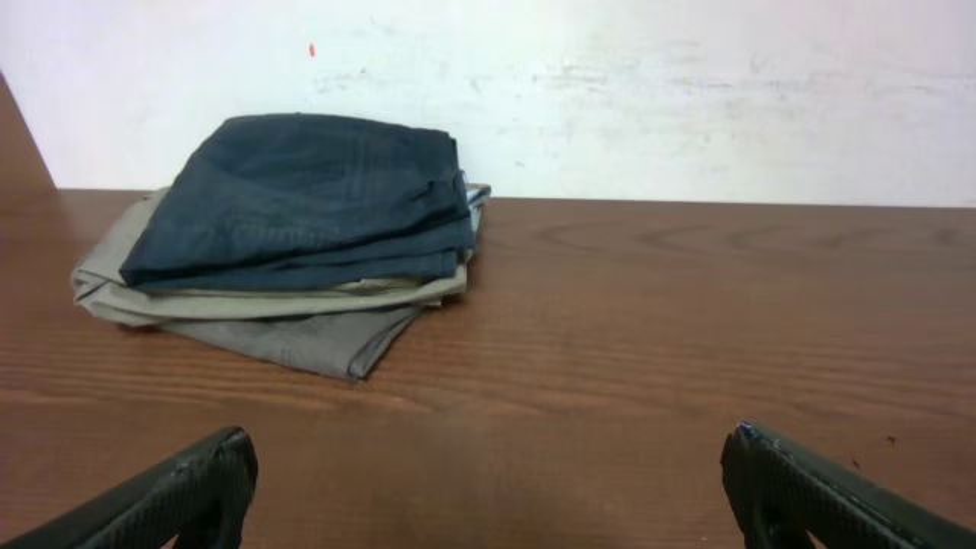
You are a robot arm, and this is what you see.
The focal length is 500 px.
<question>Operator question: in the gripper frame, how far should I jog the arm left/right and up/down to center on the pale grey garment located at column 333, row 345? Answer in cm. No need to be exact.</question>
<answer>11 centimeters to the left, then 12 centimeters down</answer>
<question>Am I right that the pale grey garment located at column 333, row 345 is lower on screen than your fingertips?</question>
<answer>no</answer>
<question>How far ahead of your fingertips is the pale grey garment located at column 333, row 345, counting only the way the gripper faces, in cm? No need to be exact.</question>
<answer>21 centimeters</answer>
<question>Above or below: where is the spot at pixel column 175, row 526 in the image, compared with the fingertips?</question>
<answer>below</answer>
